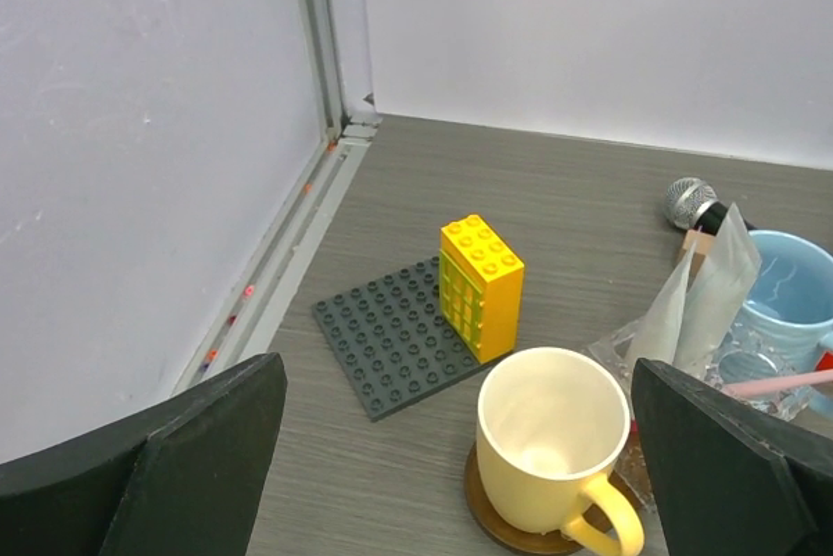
[request] Depth reading at the light blue mug at (786, 290)?
(1) 8 inches
(2) 28 inches
(3) 12 inches
(4) 18 inches
[reply] 4
[request] Depth reading at the yellow mug at (552, 433)?
(1) 10 inches
(2) 15 inches
(3) 7 inches
[reply] 2
[request] Should you shift left or right to be lined up with the light blue mug at (786, 290)?
(1) left
(2) right
[reply] 2
[request] Tell me whether the yellow mug at (552, 433) is left or right of the end effector.
(1) right
(2) left
[reply] 1
